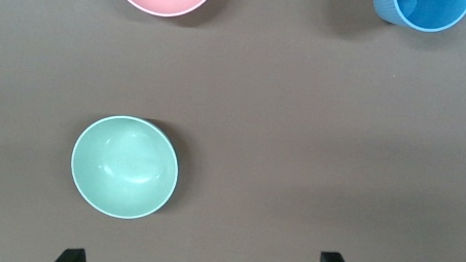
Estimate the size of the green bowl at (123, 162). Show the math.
True size: about 13.5 cm
Edges: (71, 167), (177, 167)
Size in the image = 177 - 71 = 106 px
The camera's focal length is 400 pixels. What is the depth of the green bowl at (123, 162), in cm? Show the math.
Depth = focal length * true size / size in the image = 400 * 13.5 / 106 = 50.9 cm
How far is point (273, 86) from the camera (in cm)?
52.7
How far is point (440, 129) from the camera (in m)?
0.532
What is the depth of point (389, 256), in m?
0.567
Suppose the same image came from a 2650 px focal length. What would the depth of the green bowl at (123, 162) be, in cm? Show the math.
Depth = focal length * true size / size in the image = 2650 * 13.5 / 106 = 337.5 cm
